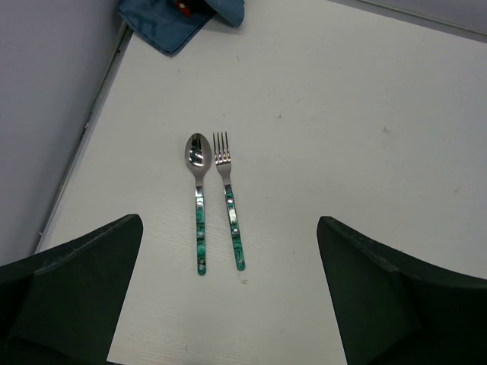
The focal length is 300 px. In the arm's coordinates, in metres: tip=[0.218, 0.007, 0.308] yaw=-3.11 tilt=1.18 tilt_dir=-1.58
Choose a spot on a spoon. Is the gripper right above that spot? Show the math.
Spoon: at (198, 150)
Spot straight below the gripper: (215, 258)
Offset right in the picture ≈ -0.031 m
Offset up in the picture ≈ 0.157 m
Picture right, in the arm's axes = (cos(yaw), sin(yaw)) = (cos(-3.11), sin(-3.11)) = (-1.000, -0.032)
Picture up, in the arm's axes = (-sin(yaw), cos(yaw)) = (0.032, -1.000)
Move = offset right · picture right + offset up · picture up = -0.031 · (-1.000, -0.032) + 0.157 · (0.032, -1.000) = (0.036, -0.156) m
New position = tip + move = (0.218, 0.007) + (0.036, -0.156) = (0.254, -0.149) m
Length of the move = √(0.036² + (-0.156)²) = 0.160 m
Lined up (within 0.02 m)? 0.160 ≥ 0.02, so no
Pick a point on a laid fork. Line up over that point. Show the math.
Laid fork: at (222, 153)
Spot straight below the gripper: (215, 258)
Offset right in the picture ≈ 0.006 m
Offset up in the picture ≈ 0.162 m
Picture right, in the arm's axes = (cos(yaw), sin(yaw)) = (cos(-3.11), sin(-3.11)) = (-1.000, -0.032)
Picture up, in the arm's axes = (-sin(yaw), cos(yaw)) = (0.032, -1.000)
Move = offset right · picture right + offset up · picture up = 0.006 · (-1.000, -0.032) + 0.162 · (0.032, -1.000) = (-0.001, -0.162) m
New position = tip + move = (0.218, 0.007) + (-0.001, -0.162) = (0.217, -0.155) m
Length of the move = √((-0.001)² + (-0.162)²) = 0.162 m
Lined up already (within 0.02 m)? 0.162 ≥ 0.02, so no
